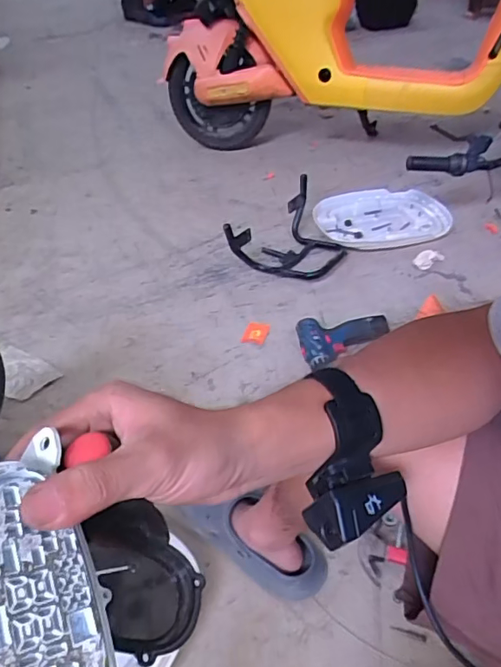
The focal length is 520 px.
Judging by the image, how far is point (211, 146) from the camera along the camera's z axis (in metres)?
2.015

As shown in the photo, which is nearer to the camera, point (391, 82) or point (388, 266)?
point (388, 266)

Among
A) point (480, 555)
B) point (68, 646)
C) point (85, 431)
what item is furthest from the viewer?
point (480, 555)

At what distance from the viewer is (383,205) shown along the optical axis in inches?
60.73

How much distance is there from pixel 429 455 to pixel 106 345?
0.880m

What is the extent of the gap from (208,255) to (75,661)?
4.167 ft

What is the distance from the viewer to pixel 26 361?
1.093m

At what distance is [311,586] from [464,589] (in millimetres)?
342

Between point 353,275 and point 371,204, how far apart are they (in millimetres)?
359

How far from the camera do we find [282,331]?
1.149 metres

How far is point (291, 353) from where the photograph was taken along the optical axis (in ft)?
3.596

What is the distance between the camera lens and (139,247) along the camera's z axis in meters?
1.439

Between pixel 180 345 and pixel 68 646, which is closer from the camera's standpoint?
pixel 68 646

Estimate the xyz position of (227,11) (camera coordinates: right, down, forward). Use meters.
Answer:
(-0.083, -1.168, 1.882)

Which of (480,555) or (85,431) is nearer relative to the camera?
(85,431)

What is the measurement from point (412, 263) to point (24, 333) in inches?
37.07

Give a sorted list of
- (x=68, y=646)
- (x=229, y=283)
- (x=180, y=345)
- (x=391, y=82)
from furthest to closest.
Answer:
1. (x=391, y=82)
2. (x=229, y=283)
3. (x=180, y=345)
4. (x=68, y=646)

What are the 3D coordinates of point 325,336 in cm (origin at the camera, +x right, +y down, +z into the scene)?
(15.3, 0.6, 105.7)

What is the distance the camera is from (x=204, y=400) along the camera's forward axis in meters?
0.999

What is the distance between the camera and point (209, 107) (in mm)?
1913

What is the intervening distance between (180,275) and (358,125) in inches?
42.94

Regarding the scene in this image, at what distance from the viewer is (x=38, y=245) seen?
58.02 inches

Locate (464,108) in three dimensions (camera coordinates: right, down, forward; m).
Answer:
(0.659, -0.693, 1.599)
